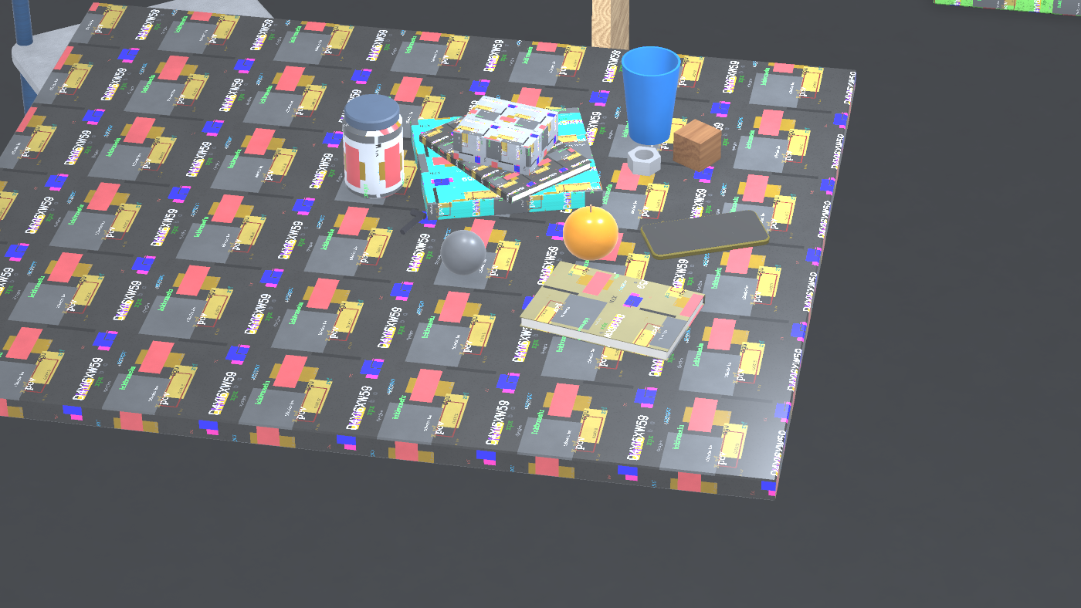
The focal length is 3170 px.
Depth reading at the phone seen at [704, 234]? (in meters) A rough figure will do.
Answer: 4.0
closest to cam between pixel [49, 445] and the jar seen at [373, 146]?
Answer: jar seen at [373, 146]
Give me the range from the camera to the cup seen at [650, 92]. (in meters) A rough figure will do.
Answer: 4.1
